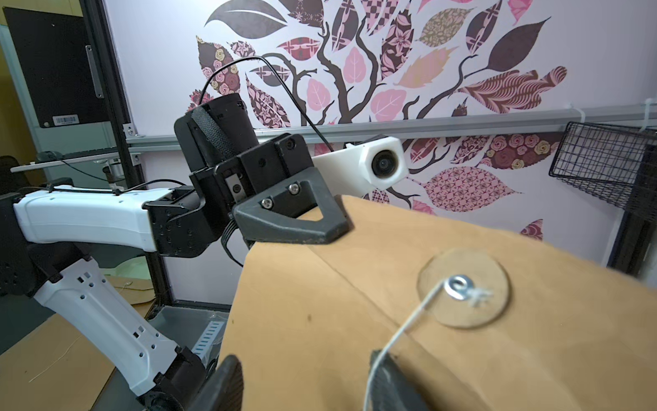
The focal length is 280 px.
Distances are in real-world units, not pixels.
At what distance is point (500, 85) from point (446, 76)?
93 mm

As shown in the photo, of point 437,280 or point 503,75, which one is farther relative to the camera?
point 503,75

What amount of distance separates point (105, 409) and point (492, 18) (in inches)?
37.45

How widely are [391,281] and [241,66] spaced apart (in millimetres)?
577

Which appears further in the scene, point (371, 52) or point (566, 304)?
point (371, 52)

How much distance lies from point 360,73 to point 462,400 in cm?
54.5

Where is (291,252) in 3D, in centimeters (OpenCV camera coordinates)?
(-2.0, 2.2, 14.0)

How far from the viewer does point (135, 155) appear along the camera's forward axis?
2.084ft

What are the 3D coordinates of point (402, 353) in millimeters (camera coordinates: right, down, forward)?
(23, 43, 89)

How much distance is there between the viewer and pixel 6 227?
28.3 centimetres

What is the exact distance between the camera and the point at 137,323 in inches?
15.03

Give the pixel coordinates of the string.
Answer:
(399,335)

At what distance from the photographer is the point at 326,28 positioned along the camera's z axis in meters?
0.52

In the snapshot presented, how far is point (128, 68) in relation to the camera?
0.59 m

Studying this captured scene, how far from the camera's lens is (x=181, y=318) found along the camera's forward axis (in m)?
0.71

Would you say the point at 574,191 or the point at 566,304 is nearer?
the point at 566,304

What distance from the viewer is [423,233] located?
4.78 inches

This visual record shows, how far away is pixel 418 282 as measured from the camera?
10.3 centimetres
